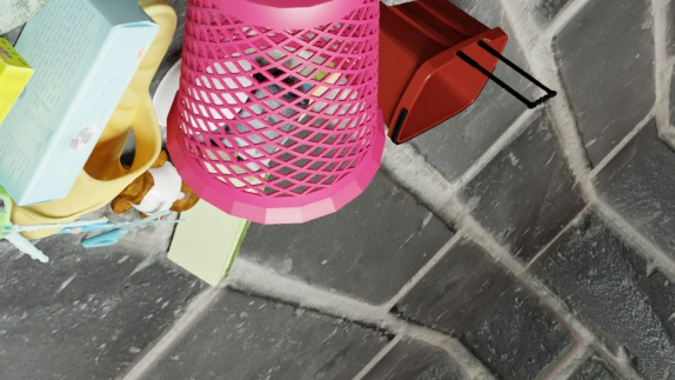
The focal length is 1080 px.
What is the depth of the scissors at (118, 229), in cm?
102.2
